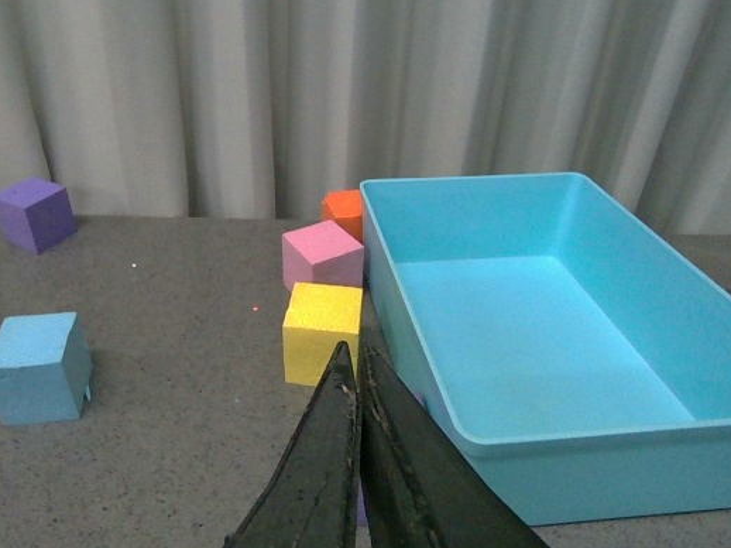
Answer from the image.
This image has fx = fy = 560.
* **further back: the purple cube at (33, 209) or the blue block at (35, 367):** the purple cube
* **the purple cube at (33, 209) span across:** 0.082 metres
